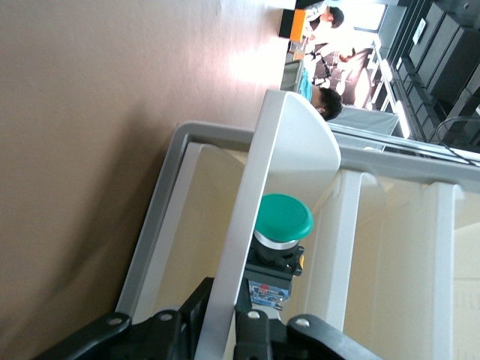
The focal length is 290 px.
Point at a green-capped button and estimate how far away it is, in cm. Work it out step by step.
Pixel: (283, 217)
Opposite edges: (280, 242), (290, 196)
Span in pixels = sqrt((290 - 280)^2 + (242 - 196)^2) = 47 px
Real span ≈ 3.0 cm
Distance from the camera = focal length * real span / span in pixels = 290 * 3.0 / 47 = 18.5 cm
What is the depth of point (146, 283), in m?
0.209
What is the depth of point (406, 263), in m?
0.238
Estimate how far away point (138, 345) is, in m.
0.105
